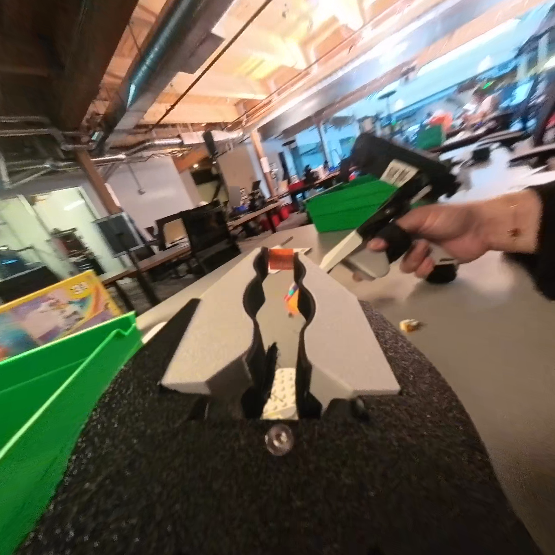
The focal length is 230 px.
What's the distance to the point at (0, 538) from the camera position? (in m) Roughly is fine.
Looks like 0.09 m.
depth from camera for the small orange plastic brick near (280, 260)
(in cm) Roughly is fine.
Depth: 15 cm.
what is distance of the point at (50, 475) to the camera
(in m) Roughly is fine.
The camera is 0.11 m from the point at (50, 475).
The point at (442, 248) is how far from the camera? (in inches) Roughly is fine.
The point at (442, 248) sits about 10 in away.
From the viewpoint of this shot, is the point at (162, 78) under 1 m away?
No.
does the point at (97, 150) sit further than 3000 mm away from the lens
Yes.
